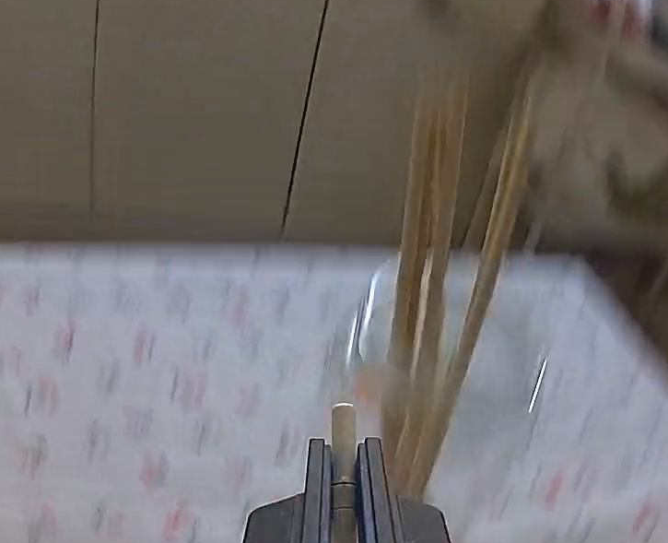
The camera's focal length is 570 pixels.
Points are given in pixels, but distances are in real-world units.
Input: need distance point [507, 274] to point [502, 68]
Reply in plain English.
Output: I'd say 24.1 inches.
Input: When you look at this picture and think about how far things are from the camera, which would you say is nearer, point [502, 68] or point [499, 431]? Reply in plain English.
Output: Point [499, 431] sits closer.
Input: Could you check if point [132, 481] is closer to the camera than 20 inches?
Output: Yes
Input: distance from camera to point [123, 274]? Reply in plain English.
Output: 14.0 inches.
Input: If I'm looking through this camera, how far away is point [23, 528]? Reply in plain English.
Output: Its depth is about 8.0 inches.
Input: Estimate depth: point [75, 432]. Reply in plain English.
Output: About 9.9 inches from the camera.
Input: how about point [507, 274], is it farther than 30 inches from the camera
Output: No
